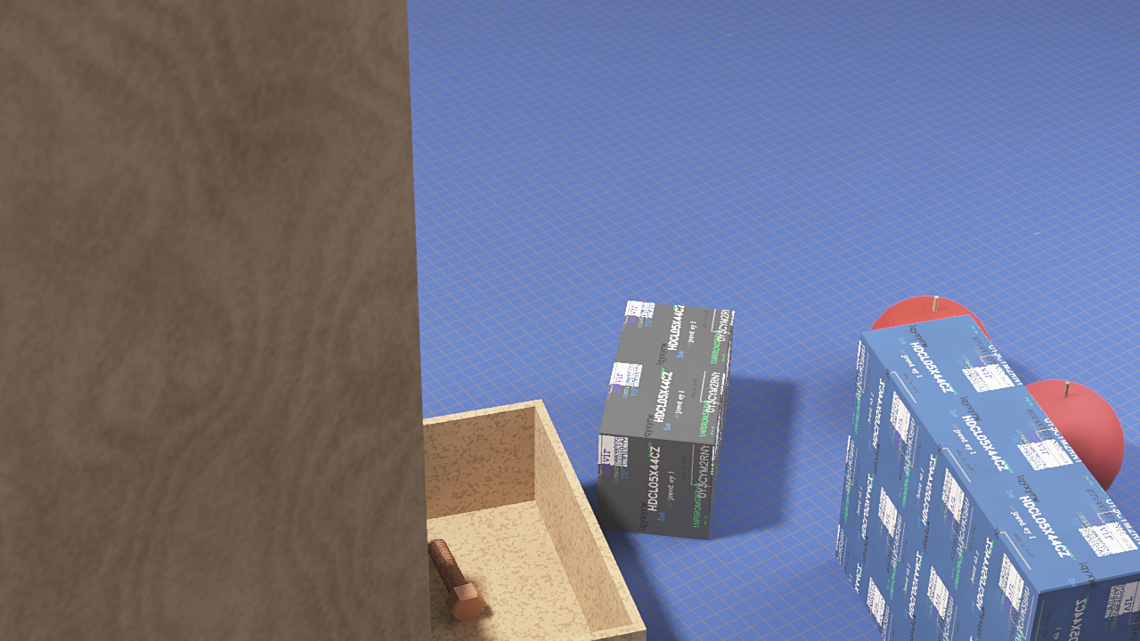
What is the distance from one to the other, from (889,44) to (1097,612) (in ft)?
2.782

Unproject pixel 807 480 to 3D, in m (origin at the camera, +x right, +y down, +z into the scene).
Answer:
(0.146, 0.098, 1.285)

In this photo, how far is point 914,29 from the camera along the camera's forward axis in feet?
5.808

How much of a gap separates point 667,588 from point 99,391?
77.1 cm

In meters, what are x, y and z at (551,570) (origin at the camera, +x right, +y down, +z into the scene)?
(-0.011, 0.145, 1.212)

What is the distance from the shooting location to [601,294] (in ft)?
4.743

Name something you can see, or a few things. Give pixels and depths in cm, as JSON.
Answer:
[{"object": "box", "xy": [664, 420], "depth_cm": 121.2}]

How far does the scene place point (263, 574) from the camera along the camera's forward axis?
0.540 metres

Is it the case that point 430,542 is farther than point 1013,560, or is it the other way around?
point 430,542

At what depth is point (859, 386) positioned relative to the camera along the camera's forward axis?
1.148 metres

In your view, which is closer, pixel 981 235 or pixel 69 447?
pixel 69 447

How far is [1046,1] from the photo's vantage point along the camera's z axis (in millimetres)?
1816

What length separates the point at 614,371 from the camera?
1.249 meters

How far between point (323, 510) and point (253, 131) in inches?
4.80

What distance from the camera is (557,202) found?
154.2 cm

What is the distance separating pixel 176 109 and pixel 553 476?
0.768m

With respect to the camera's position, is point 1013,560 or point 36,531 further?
point 1013,560

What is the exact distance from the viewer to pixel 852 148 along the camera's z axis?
5.282ft
